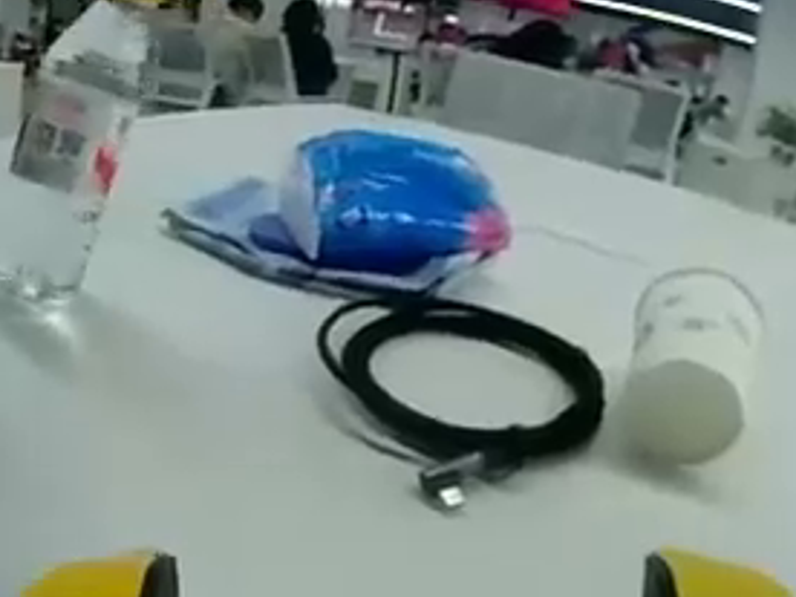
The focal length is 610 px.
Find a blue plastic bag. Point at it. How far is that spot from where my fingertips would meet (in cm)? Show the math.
Where the fingertips would meet: at (444, 537), depth ≈ 12.8 cm
Blue plastic bag: at (373, 200), depth ≈ 37.8 cm
Forward = object depth − fingertip depth = 37.8 − 12.8 = 25.0 cm
Right of the fingertips ≈ -2.4 cm
Down from the fingertips ≈ -11.1 cm
Total distance = √(forward² + right² + down²) = √(25.0² + (-2.4)² + (-11.1)²) = 27.5 cm
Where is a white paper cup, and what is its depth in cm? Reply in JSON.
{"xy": [699, 330], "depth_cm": 23.9}
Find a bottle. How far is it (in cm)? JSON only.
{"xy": [90, 90], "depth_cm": 25.4}
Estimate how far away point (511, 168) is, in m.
0.903
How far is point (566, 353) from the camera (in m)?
0.320
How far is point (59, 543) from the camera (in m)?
0.163
